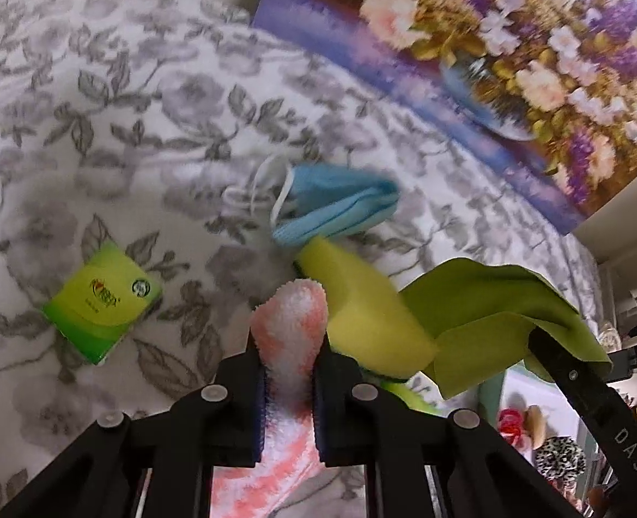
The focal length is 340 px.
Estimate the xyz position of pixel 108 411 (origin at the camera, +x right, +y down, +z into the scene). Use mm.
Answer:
(-123, 95, 158)

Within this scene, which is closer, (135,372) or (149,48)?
(135,372)

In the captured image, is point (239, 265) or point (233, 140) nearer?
point (239, 265)

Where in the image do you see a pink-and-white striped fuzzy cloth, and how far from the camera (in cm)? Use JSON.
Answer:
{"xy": [293, 338], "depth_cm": 9.4}

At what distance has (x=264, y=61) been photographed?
31.6cm

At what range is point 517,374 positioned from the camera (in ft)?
0.949

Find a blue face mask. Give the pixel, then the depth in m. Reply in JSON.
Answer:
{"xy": [334, 207], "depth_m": 0.218}

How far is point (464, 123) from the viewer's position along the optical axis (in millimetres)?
383

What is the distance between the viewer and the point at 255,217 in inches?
9.68

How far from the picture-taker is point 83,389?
0.155m

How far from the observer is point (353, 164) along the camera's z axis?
30.7 centimetres

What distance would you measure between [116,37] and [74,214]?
223 millimetres

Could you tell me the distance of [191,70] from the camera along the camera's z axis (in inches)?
10.78

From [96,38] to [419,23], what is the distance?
361 mm

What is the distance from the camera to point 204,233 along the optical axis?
225 millimetres

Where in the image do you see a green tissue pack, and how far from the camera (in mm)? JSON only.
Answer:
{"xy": [102, 305], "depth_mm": 159}

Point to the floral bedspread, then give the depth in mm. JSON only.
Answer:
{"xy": [12, 131], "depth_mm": 177}

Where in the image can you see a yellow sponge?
(361, 305)

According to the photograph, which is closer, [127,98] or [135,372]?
[135,372]

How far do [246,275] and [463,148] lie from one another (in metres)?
0.347

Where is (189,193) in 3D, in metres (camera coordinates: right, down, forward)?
(-0.094, -0.048, 0.229)

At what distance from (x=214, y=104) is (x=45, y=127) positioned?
15.6cm
